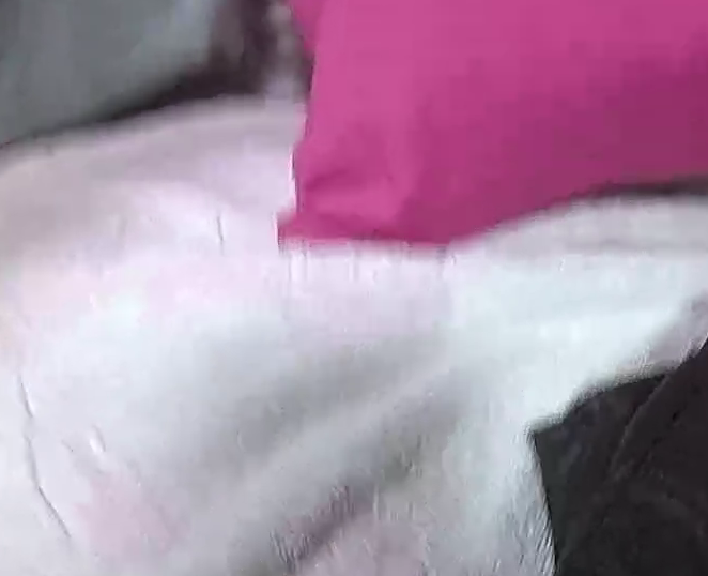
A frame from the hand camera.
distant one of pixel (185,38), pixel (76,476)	Pixel (185,38)
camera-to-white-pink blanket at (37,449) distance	7.6 inches
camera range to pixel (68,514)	6.9 inches
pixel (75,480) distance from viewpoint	7.2 inches
